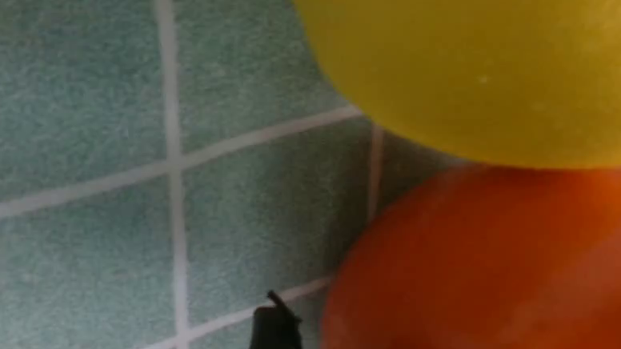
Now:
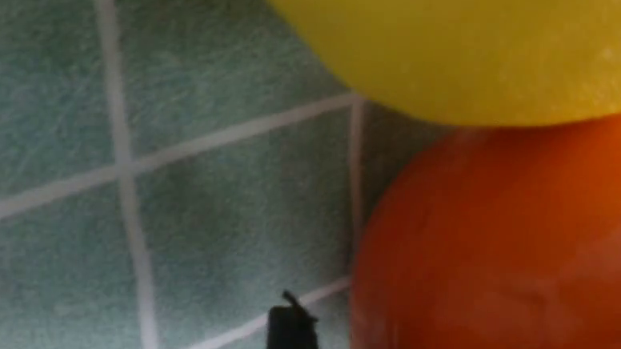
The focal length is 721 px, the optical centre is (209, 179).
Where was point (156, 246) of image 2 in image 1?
[193, 229]
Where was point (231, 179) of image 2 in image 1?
[263, 175]
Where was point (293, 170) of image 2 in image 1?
[319, 169]
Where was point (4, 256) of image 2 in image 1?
[64, 230]
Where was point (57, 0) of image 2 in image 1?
[124, 17]
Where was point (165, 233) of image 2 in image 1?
[201, 218]
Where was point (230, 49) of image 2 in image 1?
[271, 61]
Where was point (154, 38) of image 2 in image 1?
[204, 50]
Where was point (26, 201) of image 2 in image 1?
[86, 185]
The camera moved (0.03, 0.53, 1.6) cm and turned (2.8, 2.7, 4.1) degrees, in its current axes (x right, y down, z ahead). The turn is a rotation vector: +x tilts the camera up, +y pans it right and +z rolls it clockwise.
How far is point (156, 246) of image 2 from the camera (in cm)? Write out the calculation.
Match in image 1: (193, 229)
Lens distortion: small
Without the rotation = (193, 229) rotated by (-2.8, -2.7, -4.1) degrees = (164, 267)
Parallax in y = 267 - 246 = 21 px
Pixels from centre = 267 - 179 = 88 px
Depth = (focal length * move down - pixels from centre * move ahead) / parallax = (721 * 0.53 - 88 * 1.6) / 21 = (382.13 - 140.8) / 21 = 241.33 / 21 = 11.5 cm
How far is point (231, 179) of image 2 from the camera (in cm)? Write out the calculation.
Match in image 1: (263, 175)
Lens distortion: small
Without the rotation = (263, 175) rotated by (-2.8, -2.7, -4.1) degrees = (230, 208)
Parallax in y = 208 - 179 = 29 px
Pixels from centre = 208 - 179 = 29 px
Depth = (focal length * move down - pixels from centre * move ahead) / parallax = (721 * 0.53 - 29 * 1.6) / 29 = (382.13 - 46.4) / 29 = 335.73 / 29 = 11.6 cm
